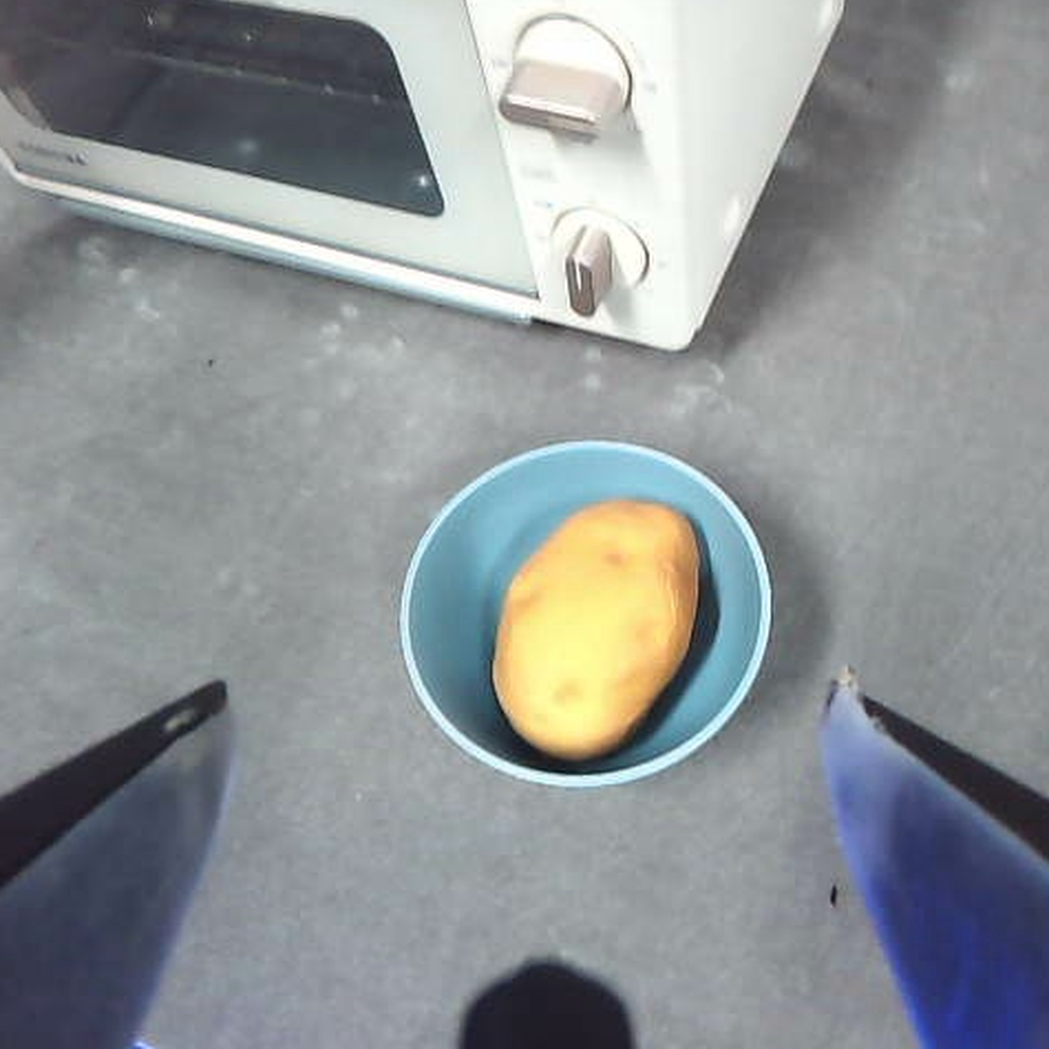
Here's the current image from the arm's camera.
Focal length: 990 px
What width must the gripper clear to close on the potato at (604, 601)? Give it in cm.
6.1
